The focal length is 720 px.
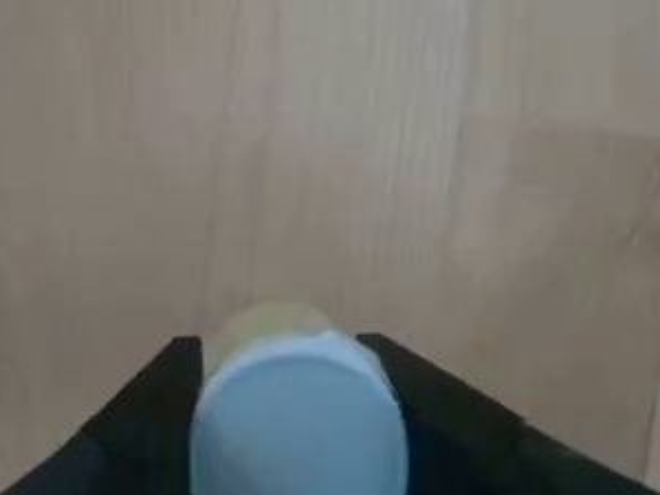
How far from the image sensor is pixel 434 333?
149 millimetres

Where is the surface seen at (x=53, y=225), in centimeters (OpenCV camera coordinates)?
(-5.5, -0.4, 13.6)

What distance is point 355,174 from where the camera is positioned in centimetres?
14.5

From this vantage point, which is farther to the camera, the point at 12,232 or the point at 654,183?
the point at 654,183

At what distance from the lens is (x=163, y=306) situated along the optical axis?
14.0 centimetres

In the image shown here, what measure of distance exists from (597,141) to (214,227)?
78 mm

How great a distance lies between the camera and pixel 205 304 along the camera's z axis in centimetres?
14.1

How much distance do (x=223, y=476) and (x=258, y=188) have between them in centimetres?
7.5

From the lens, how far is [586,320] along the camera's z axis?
0.505 feet

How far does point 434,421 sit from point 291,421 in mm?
16

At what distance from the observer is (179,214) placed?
0.459ft

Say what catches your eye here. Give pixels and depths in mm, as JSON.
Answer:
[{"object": "small medicine bottle", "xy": [298, 458], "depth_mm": 79}]

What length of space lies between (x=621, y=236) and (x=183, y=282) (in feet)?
0.29

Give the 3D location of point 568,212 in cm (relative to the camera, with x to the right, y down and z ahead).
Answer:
(4.7, -0.7, 15.2)

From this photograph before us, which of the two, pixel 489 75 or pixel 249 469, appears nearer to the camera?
pixel 249 469

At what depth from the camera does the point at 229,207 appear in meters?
0.14

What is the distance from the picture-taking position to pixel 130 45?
0.14 m

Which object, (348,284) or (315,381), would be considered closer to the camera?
(315,381)
